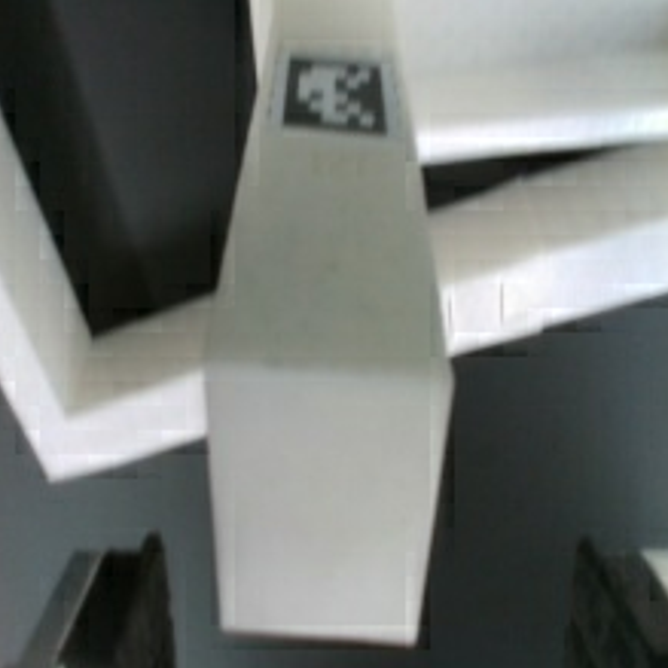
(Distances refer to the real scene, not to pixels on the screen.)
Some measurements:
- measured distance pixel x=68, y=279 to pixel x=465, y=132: 17.8 centimetres
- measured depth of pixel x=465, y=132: 16.7 centimetres
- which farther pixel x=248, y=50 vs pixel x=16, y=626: pixel x=16, y=626
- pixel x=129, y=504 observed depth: 27.9 centimetres
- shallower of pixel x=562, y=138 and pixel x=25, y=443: pixel x=562, y=138
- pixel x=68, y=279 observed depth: 22.2 centimetres
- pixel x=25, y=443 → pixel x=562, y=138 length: 27.2 centimetres
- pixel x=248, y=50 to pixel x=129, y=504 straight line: 17.2 centimetres
